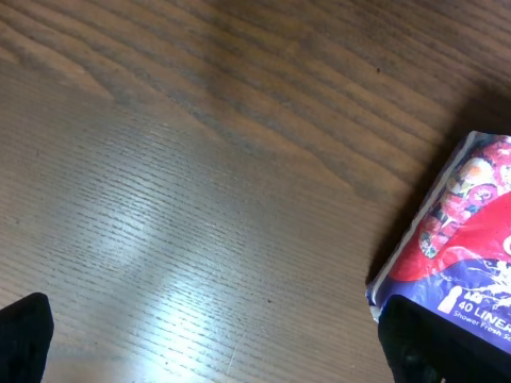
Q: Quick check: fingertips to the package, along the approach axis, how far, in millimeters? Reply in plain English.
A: The fingertips would draw even with the package after a forward move of 68 millimetres.
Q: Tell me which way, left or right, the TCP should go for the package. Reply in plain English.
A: Measured against the claw, the package lies right.
